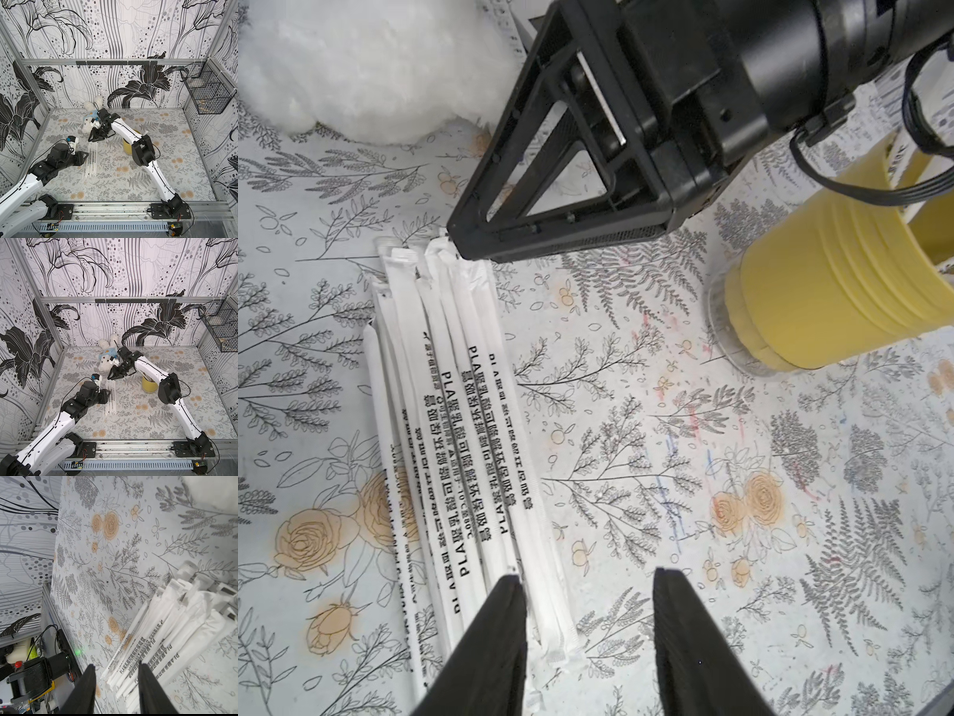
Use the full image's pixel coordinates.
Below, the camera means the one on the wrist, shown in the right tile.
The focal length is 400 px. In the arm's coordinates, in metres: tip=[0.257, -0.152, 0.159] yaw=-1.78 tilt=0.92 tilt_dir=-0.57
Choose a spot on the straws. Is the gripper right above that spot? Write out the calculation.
Straws: at (451, 434)
Spot straight below the gripper: (477, 554)
Gap right in the picture ≈ -0.020 m
Gap up in the picture ≈ 0.059 m
Picture right, in the arm's axes = (cos(yaw), sin(yaw)) = (cos(-1.78), sin(-1.78)) = (-0.208, -0.978)
Picture up, in the arm's axes = (-sin(yaw), cos(yaw)) = (0.978, -0.208)
Move = gap right × picture right + gap up × picture up = -0.020 × (-0.208, -0.978) + 0.059 × (0.978, -0.208) = (0.062, 0.007) m
Target = tip + move = (0.257, -0.152) + (0.062, 0.007) = (0.319, -0.145) m
Length of the move = √(0.062² + 0.007²) = 0.062 m
Lined up (within 0.02 m)? 0.062 ≥ 0.02, so no
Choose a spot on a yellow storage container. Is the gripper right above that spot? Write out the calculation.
Yellow storage container: at (831, 298)
Spot straight below the gripper: (477, 554)
Gap right in the picture ≈ 0.183 m
Gap up in the picture ≈ 0.134 m
Picture right, in the arm's axes = (cos(yaw), sin(yaw)) = (cos(-1.78), sin(-1.78)) = (-0.208, -0.978)
Picture up, in the arm's axes = (-sin(yaw), cos(yaw)) = (0.978, -0.208)
Move = gap right × picture right + gap up × picture up = 0.183 × (-0.208, -0.978) + 0.134 × (0.978, -0.208) = (0.093, -0.207) m
Target = tip + move = (0.257, -0.152) + (0.093, -0.207) = (0.350, -0.359) m
Length of the move = √(0.093² + (-0.207)²) = 0.227 m
Lined up (within 0.02 m)? 0.227 ≥ 0.02, so no
